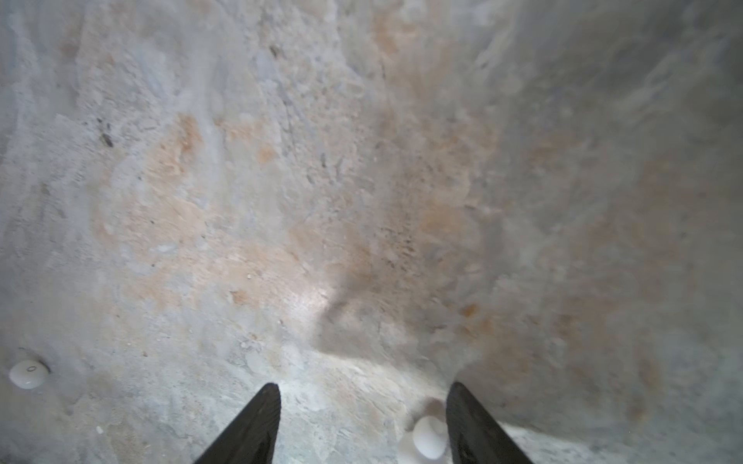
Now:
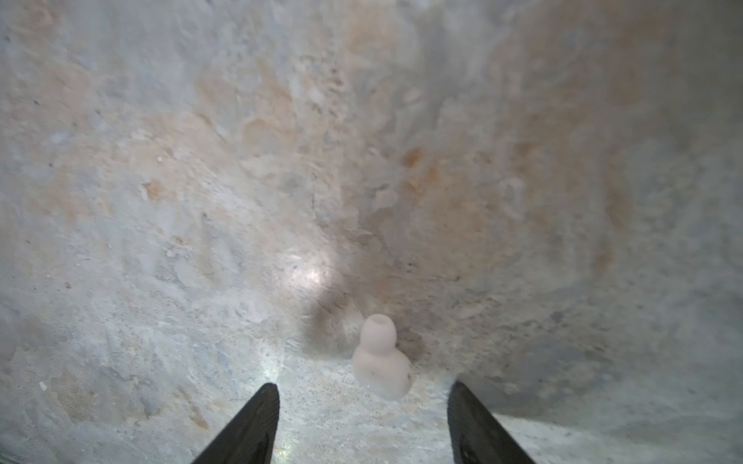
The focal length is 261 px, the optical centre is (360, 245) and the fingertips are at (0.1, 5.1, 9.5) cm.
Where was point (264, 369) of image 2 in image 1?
[315, 449]
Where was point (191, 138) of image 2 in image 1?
[279, 267]
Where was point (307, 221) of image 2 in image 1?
[372, 341]
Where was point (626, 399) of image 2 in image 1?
out of view
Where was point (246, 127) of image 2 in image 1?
[328, 267]
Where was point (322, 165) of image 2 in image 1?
[390, 303]
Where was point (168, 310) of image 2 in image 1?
[233, 387]
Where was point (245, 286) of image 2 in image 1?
[308, 380]
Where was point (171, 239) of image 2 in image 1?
[247, 334]
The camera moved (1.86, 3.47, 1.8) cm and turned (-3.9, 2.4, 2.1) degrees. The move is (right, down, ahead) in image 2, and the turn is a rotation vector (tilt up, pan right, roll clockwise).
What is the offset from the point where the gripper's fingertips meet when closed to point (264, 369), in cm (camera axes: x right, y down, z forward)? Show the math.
Match in image 1: (315, 449)
Lens distortion: small, but non-square pixels can throw off triangulation
Depth by eye: about 11.7 cm
Right of the camera: about -4.3 cm
Down from the camera: about 5.1 cm
Offset = (right, down, depth) - fingertips = (-4.3, 5.1, 11.7) - (0.1, 5.1, 9.5) = (-4.4, 0.0, 2.2) cm
Between the fingers? no
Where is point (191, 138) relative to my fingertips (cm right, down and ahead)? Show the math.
Match in image 1: (279, 267)
Lens distortion: small
Corrected for the turn = (279, 267) rotated by (3.9, -2.4, -2.1) degrees = (268, 253)
Parallax in y = 253 - 138 = 115 px
Pixels from centre = 253 - 245 = 8 px
Depth = (focal length * move down - pixels from centre * move ahead) / parallax = (261 * 3.47 - 8 * 1.8) / 115 = (905.67 - 14.4) / 115 = 891.27 / 115 = 7.8 cm
Right of the camera: about -5.0 cm
Down from the camera: about -3.0 cm
Offset = (right, down, depth) - fingertips = (-5.0, -3.0, 7.8) - (0.1, 5.1, 9.5) = (-5.1, -8.1, -1.7) cm
Between the fingers? no
